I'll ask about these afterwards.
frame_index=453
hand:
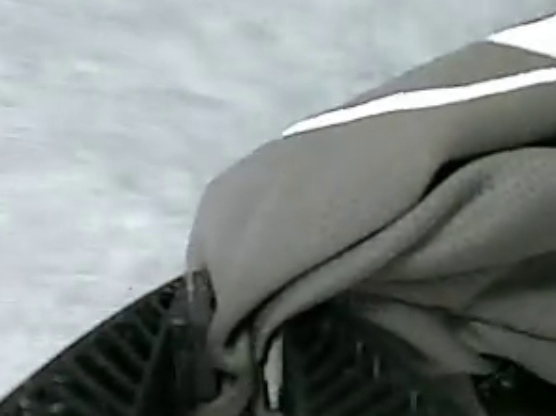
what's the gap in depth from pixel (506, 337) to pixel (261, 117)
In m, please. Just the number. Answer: 0.066
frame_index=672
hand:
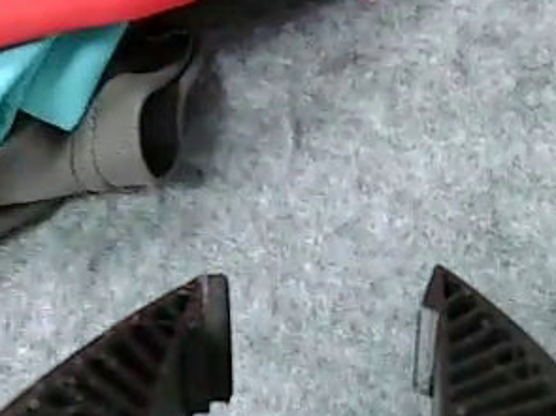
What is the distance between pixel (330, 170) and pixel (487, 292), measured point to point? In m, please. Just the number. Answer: 0.045
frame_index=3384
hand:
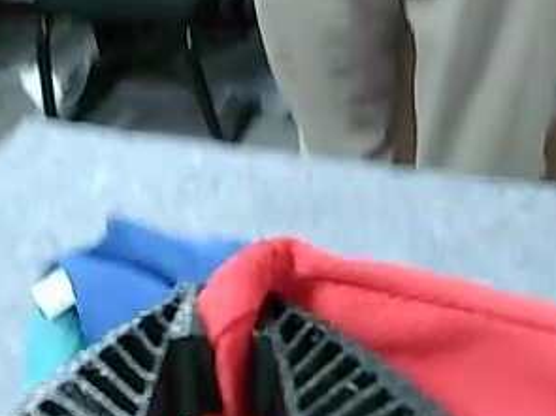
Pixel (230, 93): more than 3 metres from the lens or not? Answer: No.
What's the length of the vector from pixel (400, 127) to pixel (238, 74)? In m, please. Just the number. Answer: 1.120
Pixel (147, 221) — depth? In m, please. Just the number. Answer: 0.679
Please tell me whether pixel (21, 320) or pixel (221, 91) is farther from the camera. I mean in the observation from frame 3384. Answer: pixel (221, 91)
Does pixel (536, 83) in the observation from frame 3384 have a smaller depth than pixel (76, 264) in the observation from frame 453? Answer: No.
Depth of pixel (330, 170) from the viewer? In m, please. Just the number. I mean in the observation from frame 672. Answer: 0.201
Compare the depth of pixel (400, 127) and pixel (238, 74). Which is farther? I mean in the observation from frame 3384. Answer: pixel (238, 74)
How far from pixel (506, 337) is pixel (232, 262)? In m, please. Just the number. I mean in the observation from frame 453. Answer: 0.054
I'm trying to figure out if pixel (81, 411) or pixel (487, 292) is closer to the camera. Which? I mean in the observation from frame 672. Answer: pixel (81, 411)
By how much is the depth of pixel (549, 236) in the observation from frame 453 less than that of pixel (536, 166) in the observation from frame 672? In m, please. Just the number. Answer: 0.054
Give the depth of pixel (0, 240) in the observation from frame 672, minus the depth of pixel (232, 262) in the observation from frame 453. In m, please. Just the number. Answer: 0.083
